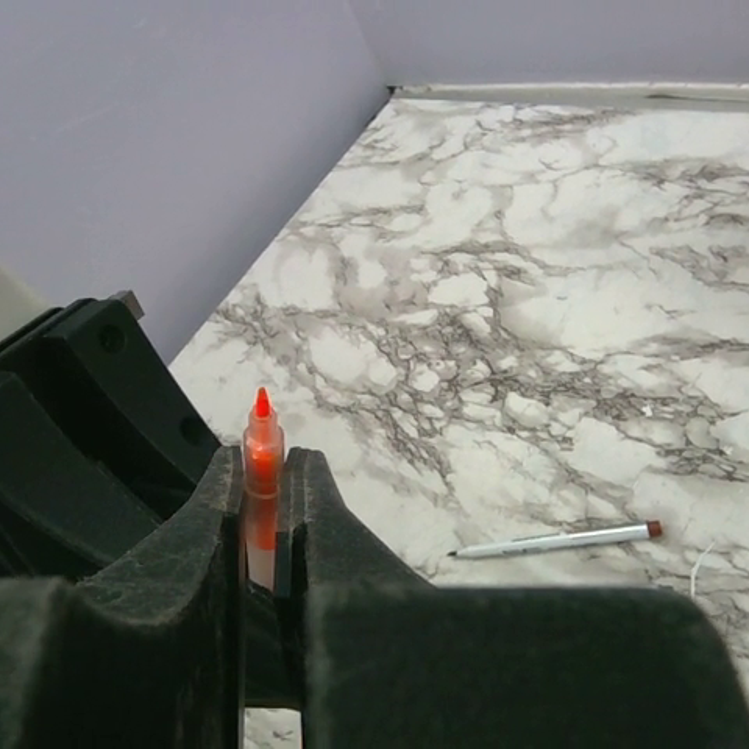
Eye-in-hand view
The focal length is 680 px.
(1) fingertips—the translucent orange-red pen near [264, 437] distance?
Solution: Approximately 22mm
